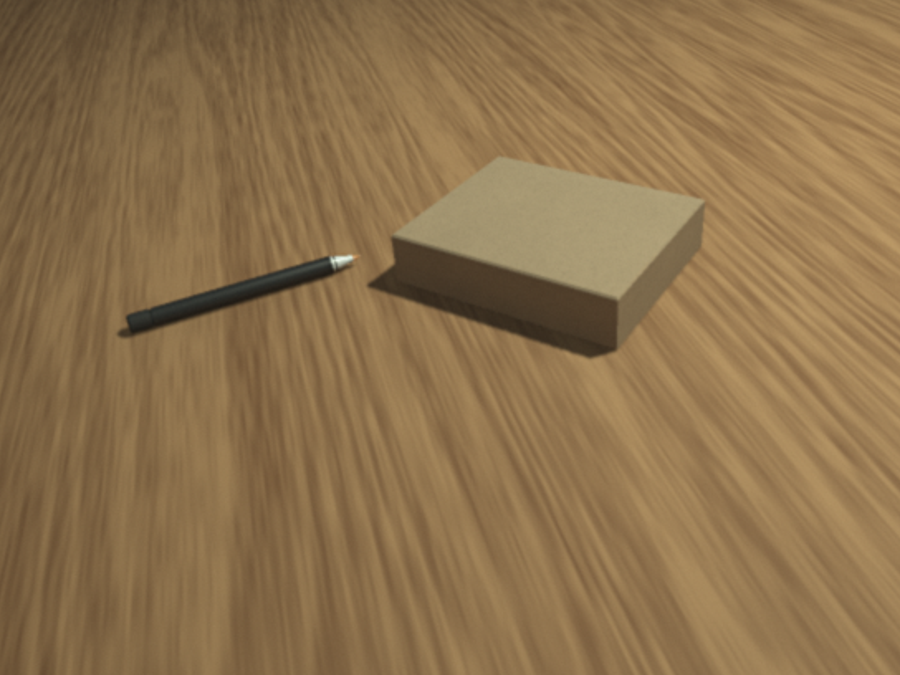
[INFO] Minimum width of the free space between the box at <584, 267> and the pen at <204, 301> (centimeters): 2.4
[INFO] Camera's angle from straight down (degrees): 54
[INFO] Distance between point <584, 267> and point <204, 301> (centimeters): 15.4
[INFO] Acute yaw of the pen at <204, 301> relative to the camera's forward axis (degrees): 71
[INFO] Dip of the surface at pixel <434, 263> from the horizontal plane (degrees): 90
